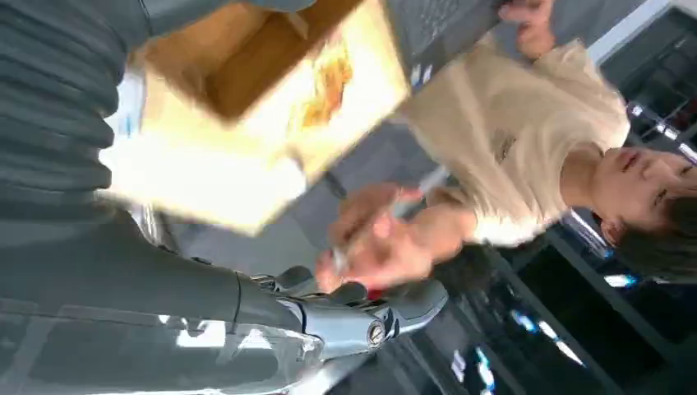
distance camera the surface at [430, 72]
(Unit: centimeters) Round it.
Approx. 72 cm

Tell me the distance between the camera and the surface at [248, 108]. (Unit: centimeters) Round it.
Approx. 30 cm

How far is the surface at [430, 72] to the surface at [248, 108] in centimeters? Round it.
Approx. 52 cm

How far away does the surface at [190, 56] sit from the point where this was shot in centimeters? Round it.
Approx. 32 cm

